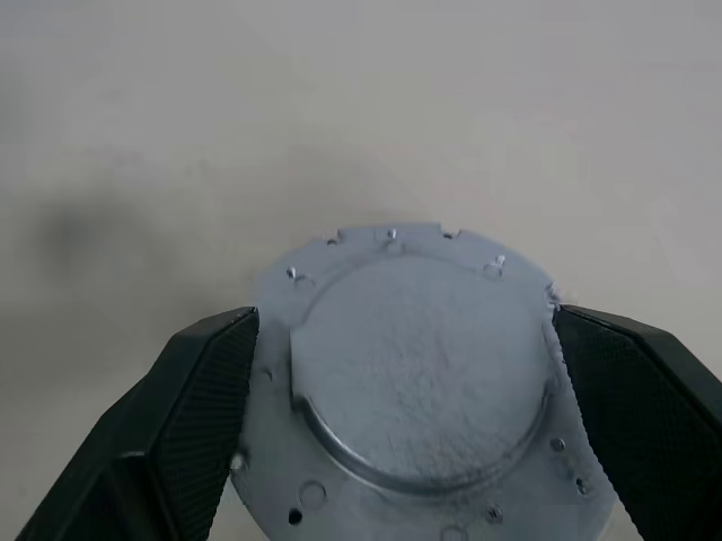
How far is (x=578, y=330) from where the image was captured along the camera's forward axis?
0.288 ft

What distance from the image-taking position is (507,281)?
107mm

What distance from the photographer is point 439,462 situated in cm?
7.9

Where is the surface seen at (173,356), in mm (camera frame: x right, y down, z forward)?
(-28, 13, 68)

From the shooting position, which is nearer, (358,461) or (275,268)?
(358,461)

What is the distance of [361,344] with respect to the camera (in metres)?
0.09

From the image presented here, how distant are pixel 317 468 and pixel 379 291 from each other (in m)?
0.04

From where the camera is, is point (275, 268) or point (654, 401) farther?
point (275, 268)

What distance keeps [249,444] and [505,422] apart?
0.05 meters

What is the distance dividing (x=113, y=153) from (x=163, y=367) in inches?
6.32

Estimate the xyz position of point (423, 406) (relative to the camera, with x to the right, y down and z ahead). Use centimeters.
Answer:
(1.3, 2.6, 8.5)

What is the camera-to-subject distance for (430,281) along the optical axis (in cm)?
10.3

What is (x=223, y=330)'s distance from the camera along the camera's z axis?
0.258 ft

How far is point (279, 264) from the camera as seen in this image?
11.2 cm

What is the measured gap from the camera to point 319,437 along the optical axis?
8.4 cm

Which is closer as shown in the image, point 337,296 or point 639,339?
point 639,339

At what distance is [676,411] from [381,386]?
0.05 metres

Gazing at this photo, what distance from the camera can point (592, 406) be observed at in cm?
8.2

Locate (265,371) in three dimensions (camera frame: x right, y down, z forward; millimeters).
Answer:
(-19, 21, 93)
